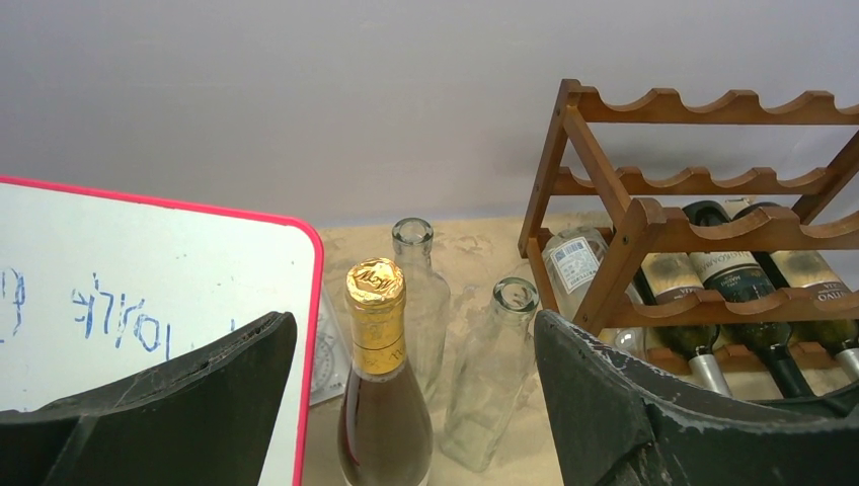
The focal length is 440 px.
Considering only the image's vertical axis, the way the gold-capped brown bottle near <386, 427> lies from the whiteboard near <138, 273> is down.
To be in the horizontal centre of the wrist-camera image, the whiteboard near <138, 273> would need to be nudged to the right.
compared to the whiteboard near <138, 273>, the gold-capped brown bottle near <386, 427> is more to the right in this shot.
